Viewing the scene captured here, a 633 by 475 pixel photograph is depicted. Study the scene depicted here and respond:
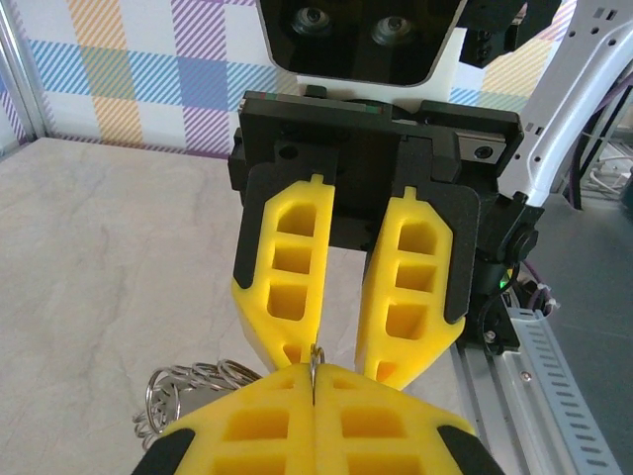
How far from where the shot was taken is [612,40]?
0.326 meters

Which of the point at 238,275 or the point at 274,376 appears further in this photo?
the point at 238,275

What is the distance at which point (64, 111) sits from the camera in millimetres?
753

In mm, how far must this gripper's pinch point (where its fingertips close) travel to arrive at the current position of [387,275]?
35

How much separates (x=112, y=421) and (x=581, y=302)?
0.551 meters

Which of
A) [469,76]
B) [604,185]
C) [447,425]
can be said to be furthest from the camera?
[604,185]

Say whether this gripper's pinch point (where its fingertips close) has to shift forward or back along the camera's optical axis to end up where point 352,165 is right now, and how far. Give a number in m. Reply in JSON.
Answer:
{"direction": "forward", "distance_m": 0.038}

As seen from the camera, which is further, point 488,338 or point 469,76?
point 469,76

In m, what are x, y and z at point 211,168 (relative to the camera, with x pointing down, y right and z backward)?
(-0.125, -0.178, -0.694)

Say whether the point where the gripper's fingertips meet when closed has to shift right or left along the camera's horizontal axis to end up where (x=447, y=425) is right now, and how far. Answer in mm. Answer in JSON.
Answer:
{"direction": "right", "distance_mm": 22}

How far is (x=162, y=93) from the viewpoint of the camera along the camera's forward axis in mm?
716

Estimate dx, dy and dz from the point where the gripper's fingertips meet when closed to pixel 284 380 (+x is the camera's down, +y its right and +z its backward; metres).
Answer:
(-0.005, -0.006, 0.011)

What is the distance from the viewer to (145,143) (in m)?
0.779

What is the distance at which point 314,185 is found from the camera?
113 millimetres

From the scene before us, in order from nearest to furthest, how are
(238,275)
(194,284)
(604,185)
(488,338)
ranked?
(238,275) → (488,338) → (194,284) → (604,185)

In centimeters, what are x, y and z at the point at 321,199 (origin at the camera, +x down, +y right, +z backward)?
(-1.1, 0.3, -11.1)

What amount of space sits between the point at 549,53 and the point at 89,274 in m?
0.734

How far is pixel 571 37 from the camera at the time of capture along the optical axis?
1.152ft

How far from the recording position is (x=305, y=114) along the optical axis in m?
0.120

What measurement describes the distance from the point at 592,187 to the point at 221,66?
73.8 centimetres

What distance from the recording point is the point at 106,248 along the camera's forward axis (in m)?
0.504

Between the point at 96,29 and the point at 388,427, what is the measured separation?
0.805 metres

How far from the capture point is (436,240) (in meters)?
0.108

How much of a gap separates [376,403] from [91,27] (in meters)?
0.806

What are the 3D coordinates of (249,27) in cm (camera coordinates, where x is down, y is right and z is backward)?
(-34.9, -10.1, -63.6)

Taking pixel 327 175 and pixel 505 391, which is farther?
pixel 505 391
